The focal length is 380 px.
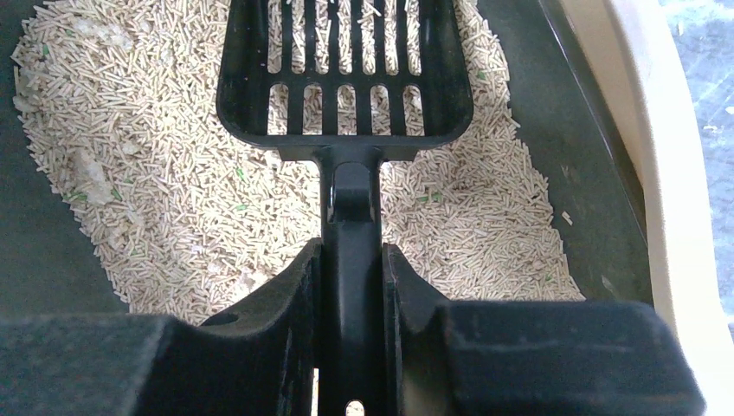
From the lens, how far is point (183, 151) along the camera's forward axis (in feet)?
0.617

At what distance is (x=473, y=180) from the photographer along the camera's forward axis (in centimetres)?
19.7

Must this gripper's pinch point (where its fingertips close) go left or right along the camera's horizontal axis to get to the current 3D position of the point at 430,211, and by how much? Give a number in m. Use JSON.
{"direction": "right", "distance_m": 0.036}

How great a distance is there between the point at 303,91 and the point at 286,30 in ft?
0.109

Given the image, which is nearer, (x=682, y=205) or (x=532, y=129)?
(x=682, y=205)

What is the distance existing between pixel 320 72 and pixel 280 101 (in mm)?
24

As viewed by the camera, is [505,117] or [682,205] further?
[505,117]

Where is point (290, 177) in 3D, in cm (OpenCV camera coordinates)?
(-4.3, -1.5, 19.3)

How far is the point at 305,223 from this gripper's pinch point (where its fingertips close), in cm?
5.7

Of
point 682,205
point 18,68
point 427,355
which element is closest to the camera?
point 427,355

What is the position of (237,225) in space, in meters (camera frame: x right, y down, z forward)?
(-0.070, 0.010, 0.192)

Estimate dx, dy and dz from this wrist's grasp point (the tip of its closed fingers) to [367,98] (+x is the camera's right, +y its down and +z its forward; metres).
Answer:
(0.003, -0.069, 0.027)

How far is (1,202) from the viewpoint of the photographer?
6.53 inches

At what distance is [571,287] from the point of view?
0.205 m

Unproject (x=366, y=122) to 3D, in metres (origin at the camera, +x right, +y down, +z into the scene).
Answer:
(-0.003, -0.038, 0.172)

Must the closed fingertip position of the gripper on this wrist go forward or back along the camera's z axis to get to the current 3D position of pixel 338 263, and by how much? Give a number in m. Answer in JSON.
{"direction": "back", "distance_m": 0.026}

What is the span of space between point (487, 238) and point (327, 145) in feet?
0.351

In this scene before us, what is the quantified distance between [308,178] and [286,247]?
0.123ft

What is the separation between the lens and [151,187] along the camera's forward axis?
18.9cm

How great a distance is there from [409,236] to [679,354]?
6.58 inches

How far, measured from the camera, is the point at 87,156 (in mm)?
185

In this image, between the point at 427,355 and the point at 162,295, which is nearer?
the point at 427,355

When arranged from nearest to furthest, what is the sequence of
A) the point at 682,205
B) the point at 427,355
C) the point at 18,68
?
the point at 427,355
the point at 682,205
the point at 18,68

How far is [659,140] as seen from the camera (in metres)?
0.111

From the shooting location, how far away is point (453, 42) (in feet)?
0.552

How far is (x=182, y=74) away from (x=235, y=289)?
0.368 ft

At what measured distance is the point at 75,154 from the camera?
0.184 metres
